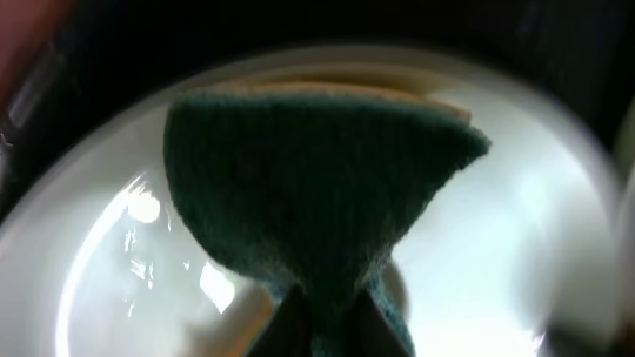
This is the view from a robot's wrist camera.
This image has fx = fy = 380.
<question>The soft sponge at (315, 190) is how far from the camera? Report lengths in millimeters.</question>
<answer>81</answer>
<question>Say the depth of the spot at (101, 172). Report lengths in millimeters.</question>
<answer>98</answer>
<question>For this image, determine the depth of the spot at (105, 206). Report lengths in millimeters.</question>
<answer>102</answer>
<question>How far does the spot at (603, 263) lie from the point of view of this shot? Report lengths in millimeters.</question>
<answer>127</answer>
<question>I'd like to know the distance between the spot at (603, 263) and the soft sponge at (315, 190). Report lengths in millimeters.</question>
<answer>111</answer>
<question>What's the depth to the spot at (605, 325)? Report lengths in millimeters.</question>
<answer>127</answer>
